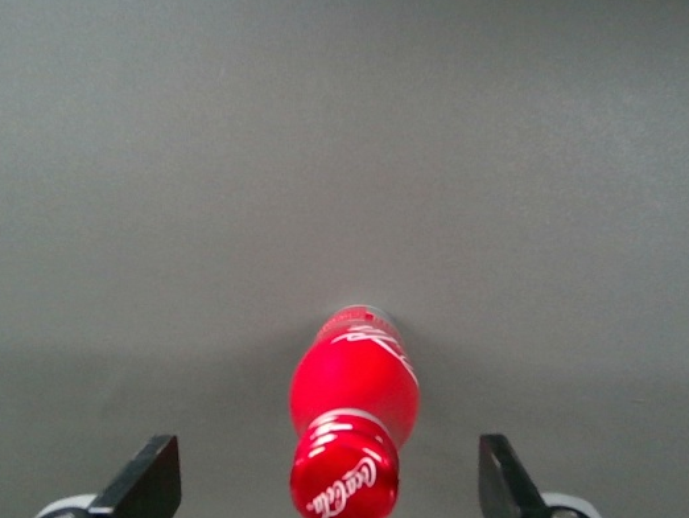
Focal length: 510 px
i need the depth for the spot at (630, 32)
30.7 cm.
Distance from the spot at (25, 292) to the spot at (141, 46)?
16.8 cm.
Can you tell how far the spot at (218, 337) is from the camera?
31.5 cm.
So how far away from us is the spot at (25, 292) in this picture?
31.8 cm.
What's the distance to the spot at (628, 477) from the camera position?
30.9 cm.
